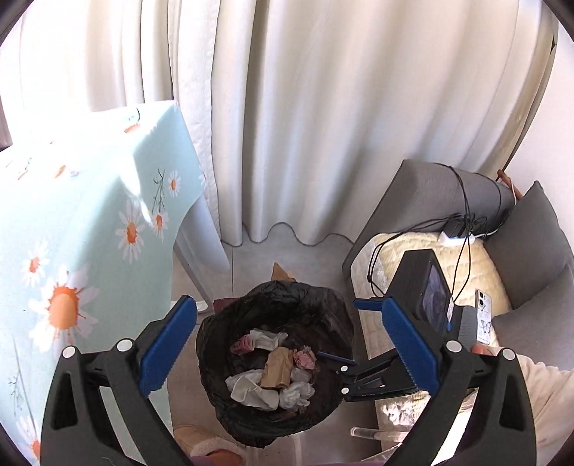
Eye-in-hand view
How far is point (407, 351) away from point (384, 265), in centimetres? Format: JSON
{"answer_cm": 55.8}
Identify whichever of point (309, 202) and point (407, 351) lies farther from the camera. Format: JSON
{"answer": "point (309, 202)"}
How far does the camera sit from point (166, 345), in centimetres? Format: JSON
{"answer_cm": 7.5}
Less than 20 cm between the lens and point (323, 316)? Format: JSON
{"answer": false}
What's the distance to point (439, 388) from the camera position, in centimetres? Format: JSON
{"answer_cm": 4.5}
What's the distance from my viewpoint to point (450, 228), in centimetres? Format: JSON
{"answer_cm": 59.1}
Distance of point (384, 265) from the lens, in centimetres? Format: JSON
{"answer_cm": 58.9}
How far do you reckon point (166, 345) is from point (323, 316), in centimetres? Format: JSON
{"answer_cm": 32.2}
